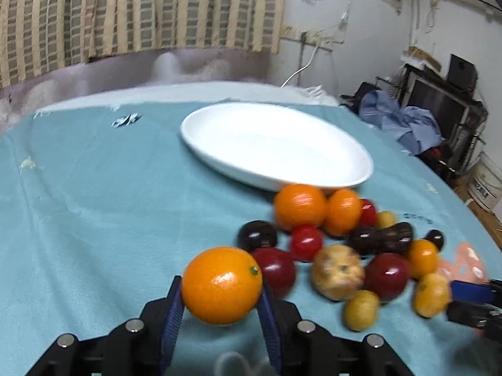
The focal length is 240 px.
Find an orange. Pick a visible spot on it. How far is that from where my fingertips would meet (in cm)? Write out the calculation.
Where the fingertips would meet: at (218, 282), depth ≈ 13.1 cm
Orange: at (222, 284), depth ≈ 9.5 cm
Forward = object depth − fingertip depth = 9.5 − 13.1 = -3.6 cm
Right of the fingertips ≈ 0.1 cm
Down from the fingertips ≈ -0.8 cm
Total distance = √(forward² + right² + down²) = √((-3.6)² + 0.1² + (-0.8)²) = 3.7 cm
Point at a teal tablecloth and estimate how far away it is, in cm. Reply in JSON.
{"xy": [84, 208], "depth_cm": 20.3}
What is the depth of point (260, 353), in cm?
12.7
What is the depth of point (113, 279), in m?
0.15
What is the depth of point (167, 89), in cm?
52.9
